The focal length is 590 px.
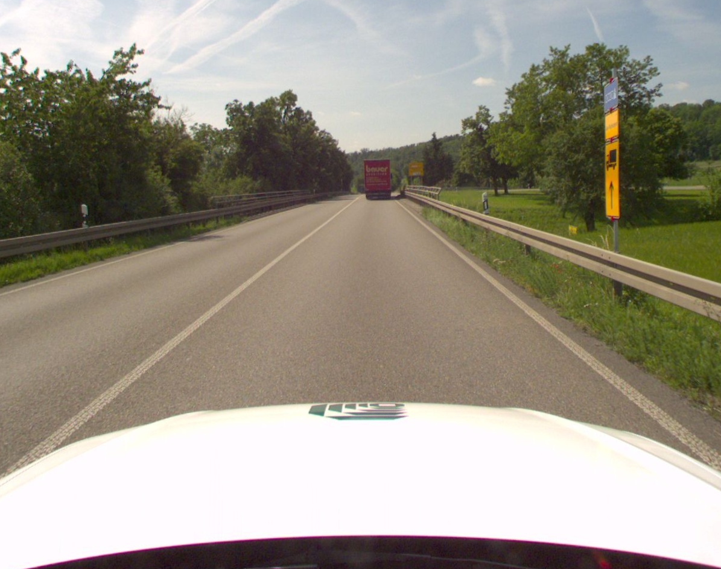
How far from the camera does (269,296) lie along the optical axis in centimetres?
820

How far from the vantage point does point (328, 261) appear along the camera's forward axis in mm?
11935

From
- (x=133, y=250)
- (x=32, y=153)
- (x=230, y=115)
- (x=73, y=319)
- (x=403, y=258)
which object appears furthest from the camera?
(x=230, y=115)

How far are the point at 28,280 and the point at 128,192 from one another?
10980 millimetres

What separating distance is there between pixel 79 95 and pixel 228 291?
1310 centimetres

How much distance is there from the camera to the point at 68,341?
6.08 metres

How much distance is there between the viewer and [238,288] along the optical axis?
8912mm

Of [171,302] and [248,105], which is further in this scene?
[248,105]

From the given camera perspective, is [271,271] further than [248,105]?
No

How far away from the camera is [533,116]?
57328 millimetres

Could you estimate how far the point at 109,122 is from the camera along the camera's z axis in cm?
1963

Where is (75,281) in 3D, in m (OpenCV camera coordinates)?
(-5.04, -0.07, 10.33)

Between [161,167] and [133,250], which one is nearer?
[133,250]

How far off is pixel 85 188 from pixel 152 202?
4.00m

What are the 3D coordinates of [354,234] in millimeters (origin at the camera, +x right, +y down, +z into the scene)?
(-216, -1548, 18178)

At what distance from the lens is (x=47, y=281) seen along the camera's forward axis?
1058cm

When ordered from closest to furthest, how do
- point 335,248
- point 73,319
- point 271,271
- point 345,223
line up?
1. point 73,319
2. point 271,271
3. point 335,248
4. point 345,223

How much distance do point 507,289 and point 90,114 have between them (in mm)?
15399

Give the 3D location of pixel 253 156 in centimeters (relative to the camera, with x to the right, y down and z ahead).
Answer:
(-1042, -1212, 5472)

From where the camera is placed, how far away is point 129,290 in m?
9.09

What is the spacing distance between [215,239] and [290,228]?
4.20 meters

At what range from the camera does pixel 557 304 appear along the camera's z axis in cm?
745

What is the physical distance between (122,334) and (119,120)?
15974 millimetres
